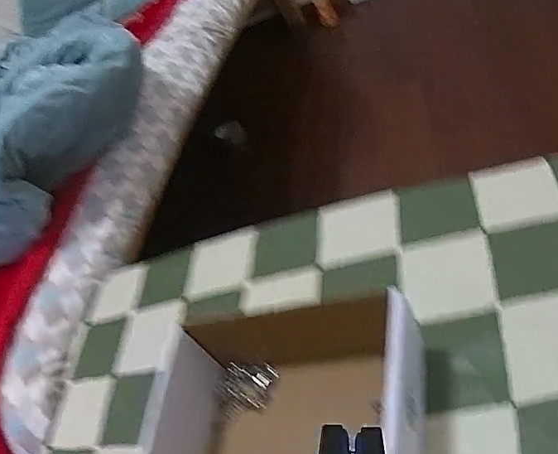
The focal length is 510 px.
(1) Not the pixel distance, the real one: how far is point (468, 0) from point (257, 134) (cm)?
Solution: 100.1
(2) Of point (116, 40) and point (41, 275), which one is farther from the camera?
Solution: point (116, 40)
(3) Depth reading at point (432, 222) (cm)?
Solution: 44.2
(4) the depth at point (494, 212) (cm)?
Solution: 41.9
(5) Find which of point (133, 273) and point (257, 134) lies farther from the camera.
Solution: point (257, 134)
